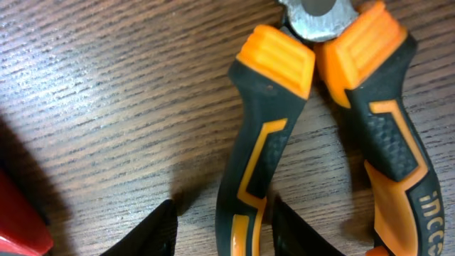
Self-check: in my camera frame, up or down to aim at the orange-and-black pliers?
up
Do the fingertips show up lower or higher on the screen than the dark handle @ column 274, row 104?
lower
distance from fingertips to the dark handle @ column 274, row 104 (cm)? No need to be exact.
6
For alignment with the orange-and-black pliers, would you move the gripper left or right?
right
